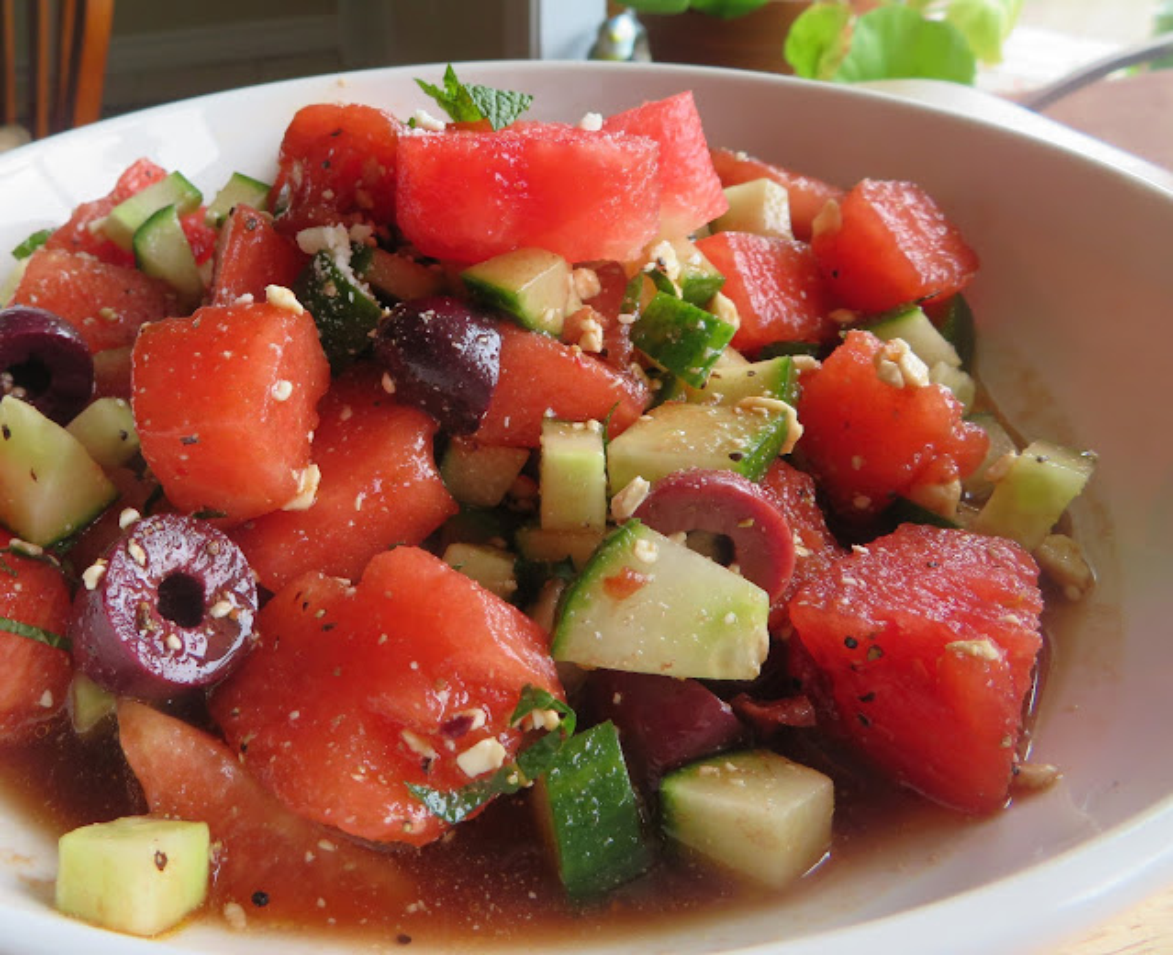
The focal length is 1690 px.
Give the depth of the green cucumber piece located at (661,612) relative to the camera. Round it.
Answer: 19 cm
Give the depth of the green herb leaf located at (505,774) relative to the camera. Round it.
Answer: 19 cm
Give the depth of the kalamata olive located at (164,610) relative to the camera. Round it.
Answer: 19 cm
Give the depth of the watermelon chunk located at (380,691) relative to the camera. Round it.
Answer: 19 cm
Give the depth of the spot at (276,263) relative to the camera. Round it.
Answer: 22 cm
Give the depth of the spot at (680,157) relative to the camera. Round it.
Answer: 24 cm
